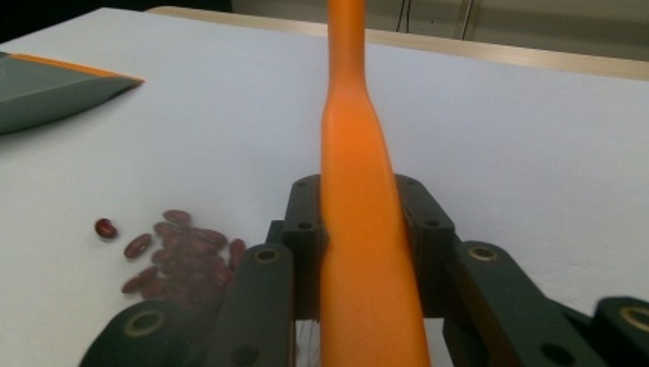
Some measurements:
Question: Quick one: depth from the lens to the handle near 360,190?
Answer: 3.4 in

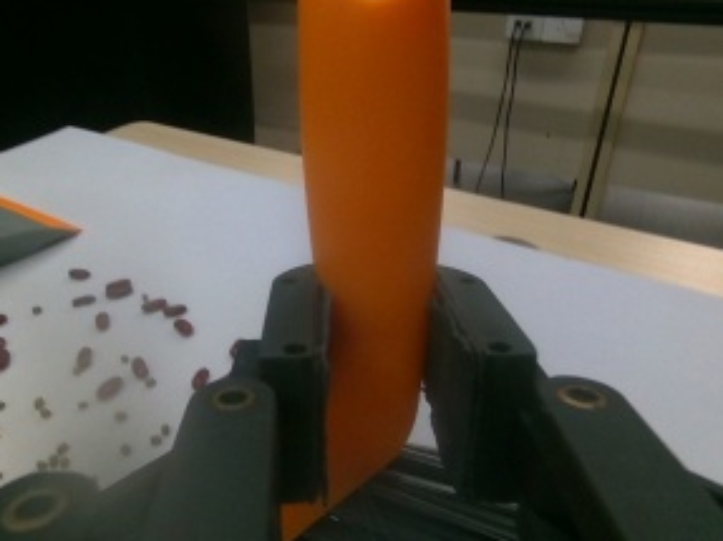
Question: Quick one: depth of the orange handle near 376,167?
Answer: 3.2 in

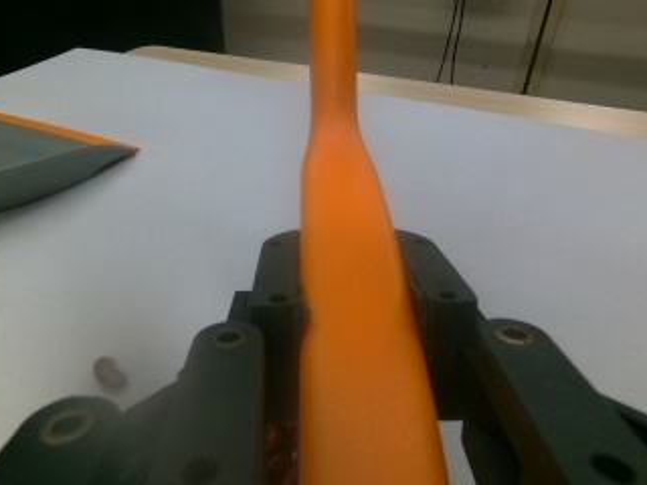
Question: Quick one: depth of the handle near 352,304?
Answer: 3.2 in

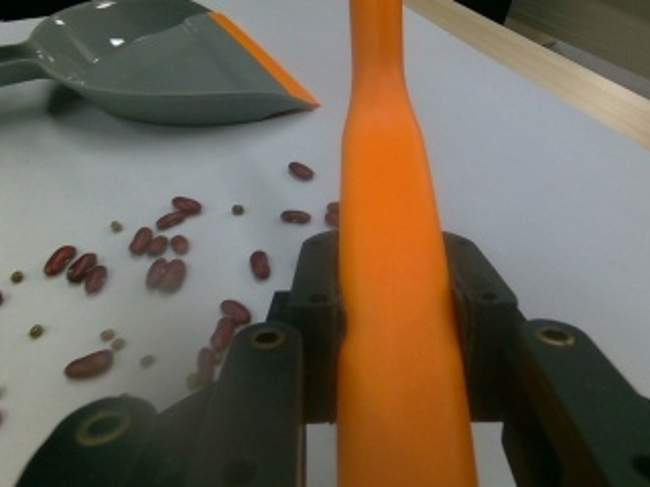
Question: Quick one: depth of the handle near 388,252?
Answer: 3.2 in

